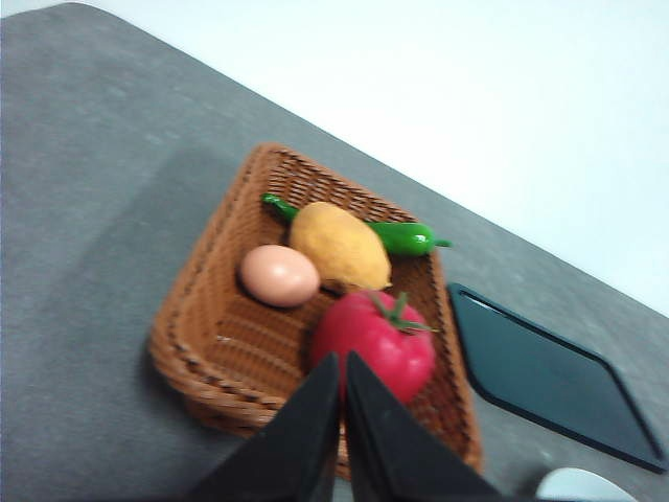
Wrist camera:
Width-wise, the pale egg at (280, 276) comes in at 6 centimetres.
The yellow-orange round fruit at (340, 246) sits 37 centimetres from the camera.
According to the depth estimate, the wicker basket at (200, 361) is 22 centimetres from the camera.
